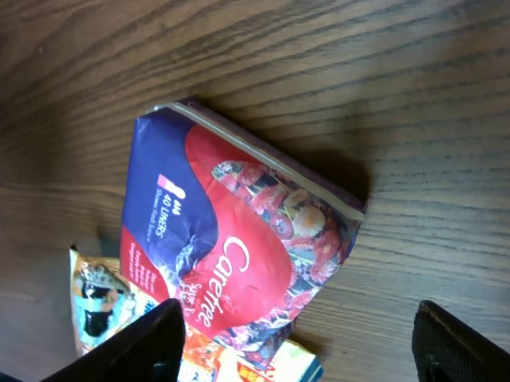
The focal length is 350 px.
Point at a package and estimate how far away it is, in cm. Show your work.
Pixel: (240, 225)
Edge pixels: (128, 174), (319, 289)
Span in pixels = √((319 − 128)² + (289 − 174)²) = 223 px
True span ≈ 11.1 cm
Distance from the camera = focal length × true span ÷ span in pixels = 350 × 11.1 ÷ 223 = 17.4 cm
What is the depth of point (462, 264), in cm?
18.9
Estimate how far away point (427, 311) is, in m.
0.09
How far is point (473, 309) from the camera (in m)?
0.20
